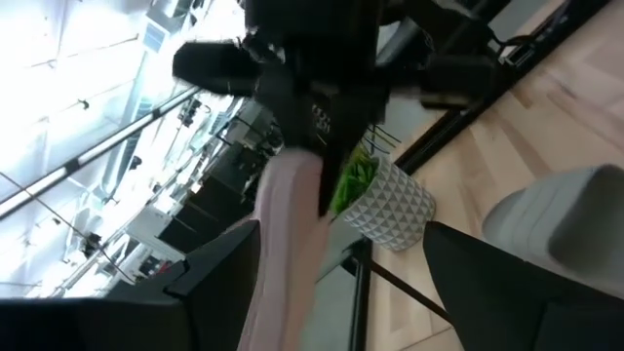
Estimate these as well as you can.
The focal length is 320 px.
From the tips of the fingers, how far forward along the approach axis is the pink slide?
Still 6.2 cm.

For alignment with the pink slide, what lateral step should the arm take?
I'd say 2.2 cm left.

